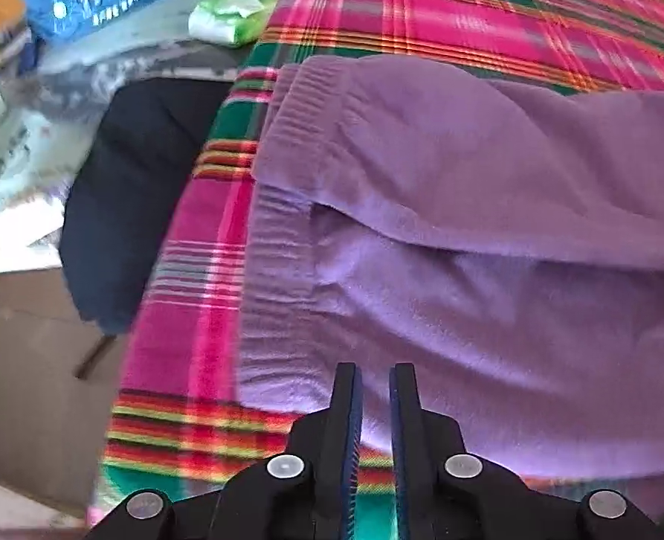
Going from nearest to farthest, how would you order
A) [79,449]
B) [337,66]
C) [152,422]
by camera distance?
[152,422]
[337,66]
[79,449]

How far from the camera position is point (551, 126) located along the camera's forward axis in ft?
0.716

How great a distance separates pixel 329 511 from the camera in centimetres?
7.0

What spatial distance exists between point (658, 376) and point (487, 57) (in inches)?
10.24

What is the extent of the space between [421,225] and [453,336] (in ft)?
0.147

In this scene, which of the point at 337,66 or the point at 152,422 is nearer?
the point at 152,422

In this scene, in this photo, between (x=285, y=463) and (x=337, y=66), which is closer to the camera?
(x=285, y=463)

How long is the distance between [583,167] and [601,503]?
19.3 centimetres

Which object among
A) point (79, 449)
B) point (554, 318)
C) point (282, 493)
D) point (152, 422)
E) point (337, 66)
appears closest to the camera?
point (282, 493)

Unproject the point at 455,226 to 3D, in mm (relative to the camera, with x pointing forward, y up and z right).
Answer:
(178, 17, 49)

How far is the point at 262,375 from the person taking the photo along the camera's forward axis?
152 millimetres

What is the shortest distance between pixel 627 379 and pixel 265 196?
0.172 m

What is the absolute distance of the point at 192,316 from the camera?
18.0 centimetres

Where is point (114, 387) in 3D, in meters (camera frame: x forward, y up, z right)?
(0.830, -0.235, -0.443)

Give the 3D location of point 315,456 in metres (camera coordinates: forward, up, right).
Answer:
(0.082, -0.035, -0.004)

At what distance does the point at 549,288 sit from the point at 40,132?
50.6 cm

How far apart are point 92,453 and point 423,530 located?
2.975ft

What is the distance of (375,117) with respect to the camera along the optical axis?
0.650 feet

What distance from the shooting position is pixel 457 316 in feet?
0.562

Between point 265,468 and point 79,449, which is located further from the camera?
point 79,449

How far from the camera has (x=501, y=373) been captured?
0.160m

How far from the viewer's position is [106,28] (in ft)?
1.806

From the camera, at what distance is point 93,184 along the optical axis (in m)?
0.335
